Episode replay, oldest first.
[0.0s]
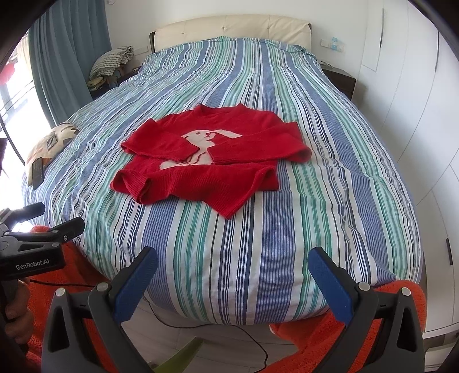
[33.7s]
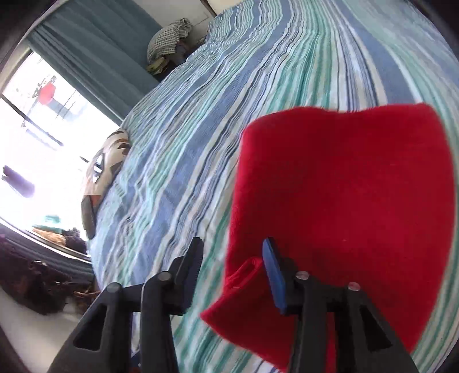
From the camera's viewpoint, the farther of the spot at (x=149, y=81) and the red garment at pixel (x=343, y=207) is the spot at (x=149, y=81).
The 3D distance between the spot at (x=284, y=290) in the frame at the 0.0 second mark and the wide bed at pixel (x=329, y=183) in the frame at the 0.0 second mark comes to 227 mm.
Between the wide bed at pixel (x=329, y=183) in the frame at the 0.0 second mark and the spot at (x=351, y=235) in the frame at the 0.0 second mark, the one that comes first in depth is the spot at (x=351, y=235) in the frame at the 0.0 second mark.
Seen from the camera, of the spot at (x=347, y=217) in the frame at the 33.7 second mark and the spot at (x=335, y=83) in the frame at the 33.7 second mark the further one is the spot at (x=335, y=83) in the frame at the 33.7 second mark.
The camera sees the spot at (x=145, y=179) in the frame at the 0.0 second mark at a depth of 313 mm.
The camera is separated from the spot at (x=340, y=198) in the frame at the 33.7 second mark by 126 mm.
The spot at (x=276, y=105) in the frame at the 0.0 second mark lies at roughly 524 mm from the camera.
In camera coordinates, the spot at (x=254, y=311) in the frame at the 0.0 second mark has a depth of 250 mm.
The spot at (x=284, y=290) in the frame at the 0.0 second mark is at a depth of 235 mm.
